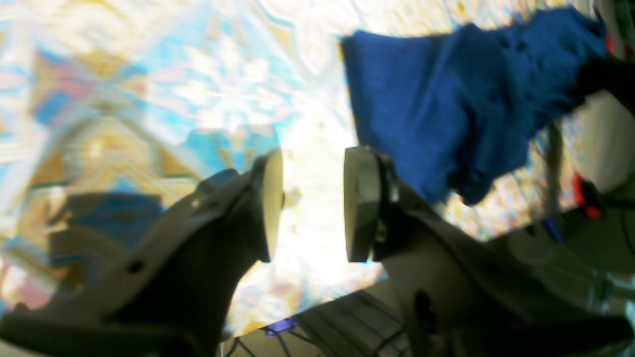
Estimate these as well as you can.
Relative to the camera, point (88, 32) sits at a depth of 12.9 centimetres.
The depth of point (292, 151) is 19.5 centimetres.
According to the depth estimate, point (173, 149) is 15.3 centimetres from the camera.
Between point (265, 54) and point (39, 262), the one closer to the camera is point (39, 262).
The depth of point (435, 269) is 7.1 centimetres.
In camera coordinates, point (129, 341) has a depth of 4.3 centimetres.
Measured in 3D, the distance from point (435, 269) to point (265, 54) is 16.6 centimetres.
